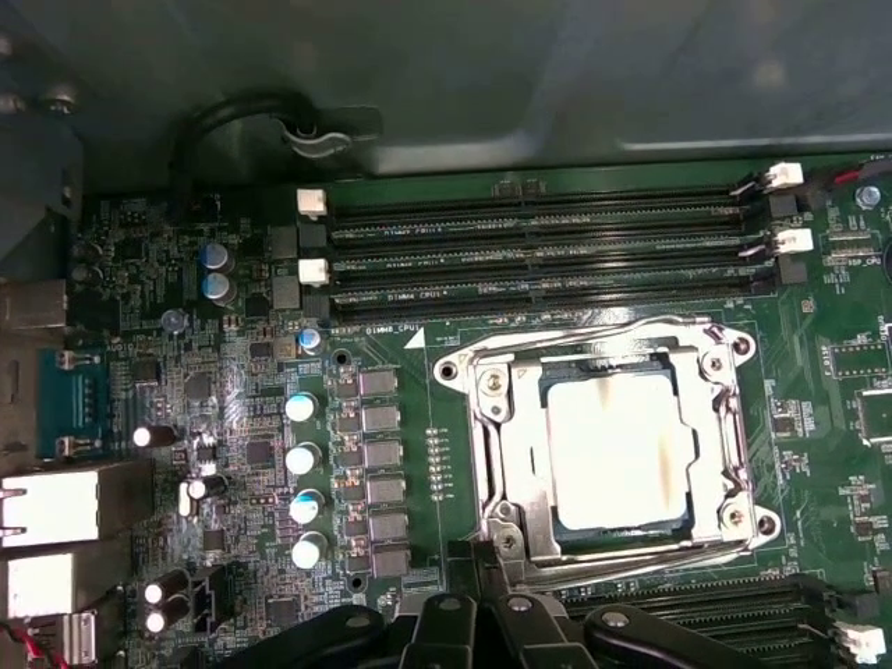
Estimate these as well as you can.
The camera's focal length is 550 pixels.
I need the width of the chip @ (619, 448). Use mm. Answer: It measures about 45 millimeters.
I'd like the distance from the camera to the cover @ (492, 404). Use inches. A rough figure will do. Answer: Depth: 6 inches.
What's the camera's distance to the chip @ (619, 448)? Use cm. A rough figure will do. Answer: The camera is 16 centimeters from the chip @ (619, 448).
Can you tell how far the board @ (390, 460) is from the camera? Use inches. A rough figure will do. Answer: It's roughly 6 inches from the lens.
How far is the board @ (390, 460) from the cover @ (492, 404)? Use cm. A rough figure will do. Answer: 3 centimeters or so.
